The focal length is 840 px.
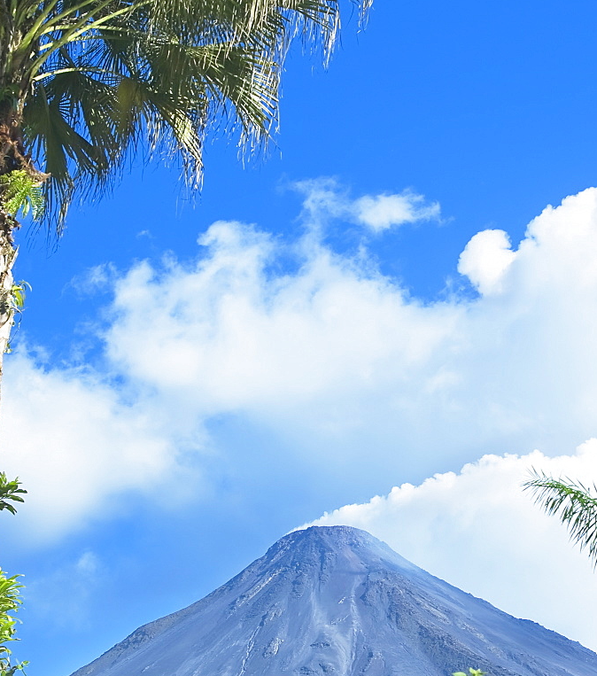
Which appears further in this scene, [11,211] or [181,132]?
[181,132]

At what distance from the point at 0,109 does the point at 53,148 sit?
1327 millimetres

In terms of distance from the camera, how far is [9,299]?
560 centimetres

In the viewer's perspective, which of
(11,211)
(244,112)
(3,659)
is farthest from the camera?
(244,112)

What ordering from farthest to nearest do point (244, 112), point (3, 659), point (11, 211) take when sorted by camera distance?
point (244, 112), point (11, 211), point (3, 659)

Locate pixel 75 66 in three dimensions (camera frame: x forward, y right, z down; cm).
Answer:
(702, -183, -223)

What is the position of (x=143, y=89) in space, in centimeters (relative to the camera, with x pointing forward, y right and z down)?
(682, -123, -198)

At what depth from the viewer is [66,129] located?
7237 millimetres

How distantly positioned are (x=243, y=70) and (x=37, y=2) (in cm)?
154

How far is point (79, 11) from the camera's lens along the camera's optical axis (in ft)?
21.8

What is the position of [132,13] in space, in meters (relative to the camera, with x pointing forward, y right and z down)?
(6.65, -1.29, -2.51)

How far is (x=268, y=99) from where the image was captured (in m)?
6.84

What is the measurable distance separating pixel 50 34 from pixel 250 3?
1774mm

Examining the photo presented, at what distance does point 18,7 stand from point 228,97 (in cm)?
163

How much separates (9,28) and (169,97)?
1.30m

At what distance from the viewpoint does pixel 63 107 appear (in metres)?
7.23

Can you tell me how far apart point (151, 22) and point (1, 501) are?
338cm

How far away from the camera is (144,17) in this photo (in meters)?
6.69

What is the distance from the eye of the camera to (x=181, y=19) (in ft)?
19.4

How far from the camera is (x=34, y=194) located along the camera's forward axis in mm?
5766

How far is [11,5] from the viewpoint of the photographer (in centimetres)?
590

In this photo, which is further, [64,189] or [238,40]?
[64,189]

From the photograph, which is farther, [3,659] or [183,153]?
[183,153]
